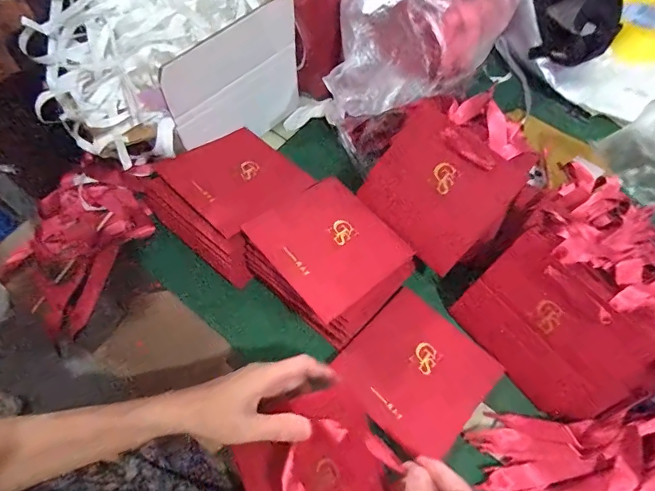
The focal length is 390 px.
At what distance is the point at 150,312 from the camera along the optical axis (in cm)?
46.2

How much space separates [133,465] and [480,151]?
52.9 centimetres

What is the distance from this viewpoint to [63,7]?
402mm

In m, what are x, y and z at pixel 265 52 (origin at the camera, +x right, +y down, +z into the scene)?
(-0.075, -0.233, 0.474)

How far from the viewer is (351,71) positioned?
15.93 inches

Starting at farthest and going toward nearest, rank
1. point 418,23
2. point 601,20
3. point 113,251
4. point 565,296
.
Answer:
point 601,20, point 113,251, point 418,23, point 565,296

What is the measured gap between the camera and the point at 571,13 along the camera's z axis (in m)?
0.597

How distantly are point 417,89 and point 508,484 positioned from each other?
413 mm

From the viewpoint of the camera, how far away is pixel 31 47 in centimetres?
40.9

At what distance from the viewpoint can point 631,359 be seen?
1.185 feet

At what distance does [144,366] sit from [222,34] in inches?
14.65

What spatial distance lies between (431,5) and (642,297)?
0.349 meters

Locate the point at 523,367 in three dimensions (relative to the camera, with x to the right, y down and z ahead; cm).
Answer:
(20.4, 12.7, 41.0)

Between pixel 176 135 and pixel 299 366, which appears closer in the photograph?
pixel 299 366

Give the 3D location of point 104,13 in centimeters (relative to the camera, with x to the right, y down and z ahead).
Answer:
(-21.8, -22.6, 38.5)

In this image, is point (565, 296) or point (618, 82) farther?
point (618, 82)

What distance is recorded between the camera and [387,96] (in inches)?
17.05

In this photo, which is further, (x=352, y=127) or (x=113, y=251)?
(x=352, y=127)

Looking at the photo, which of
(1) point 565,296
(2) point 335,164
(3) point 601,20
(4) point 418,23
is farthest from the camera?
(3) point 601,20

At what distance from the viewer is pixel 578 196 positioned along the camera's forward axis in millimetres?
486

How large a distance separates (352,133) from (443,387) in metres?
0.349

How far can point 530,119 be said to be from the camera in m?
0.588

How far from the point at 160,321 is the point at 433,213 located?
0.340 metres
